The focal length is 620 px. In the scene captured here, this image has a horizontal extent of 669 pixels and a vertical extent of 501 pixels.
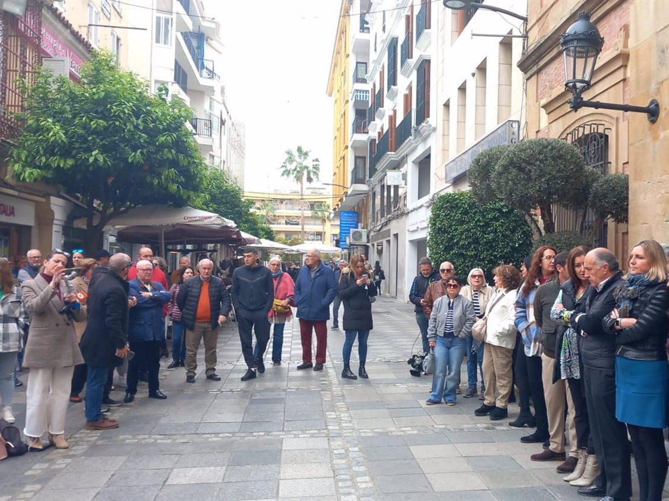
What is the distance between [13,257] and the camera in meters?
13.1

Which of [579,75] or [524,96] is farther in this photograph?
[524,96]

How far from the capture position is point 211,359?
30.2 feet

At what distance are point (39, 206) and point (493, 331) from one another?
507 inches

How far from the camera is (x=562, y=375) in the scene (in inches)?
190

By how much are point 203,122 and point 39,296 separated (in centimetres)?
3263

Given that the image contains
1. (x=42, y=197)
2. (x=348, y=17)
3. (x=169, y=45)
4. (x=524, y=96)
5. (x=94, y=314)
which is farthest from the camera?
(x=348, y=17)

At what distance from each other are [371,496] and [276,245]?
799 inches

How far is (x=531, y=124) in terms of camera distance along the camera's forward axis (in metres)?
12.3

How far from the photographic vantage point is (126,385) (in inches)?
331

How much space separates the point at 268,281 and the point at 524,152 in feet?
13.6

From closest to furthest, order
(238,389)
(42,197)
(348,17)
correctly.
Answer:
(238,389) → (42,197) → (348,17)

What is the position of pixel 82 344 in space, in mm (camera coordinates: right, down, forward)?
(-2607, 972, 6428)

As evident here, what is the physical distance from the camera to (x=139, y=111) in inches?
507

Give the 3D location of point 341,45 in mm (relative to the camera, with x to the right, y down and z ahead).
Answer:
(610, -16772, 50780)

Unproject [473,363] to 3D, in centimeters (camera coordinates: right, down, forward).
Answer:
(182, 148, 809)

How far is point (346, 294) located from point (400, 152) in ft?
63.5

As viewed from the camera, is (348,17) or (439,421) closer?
(439,421)

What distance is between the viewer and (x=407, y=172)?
27.0 meters

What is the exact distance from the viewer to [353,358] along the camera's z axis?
11303mm

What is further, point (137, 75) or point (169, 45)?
point (169, 45)

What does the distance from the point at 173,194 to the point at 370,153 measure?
992 inches

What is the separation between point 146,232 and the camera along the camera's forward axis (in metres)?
15.1
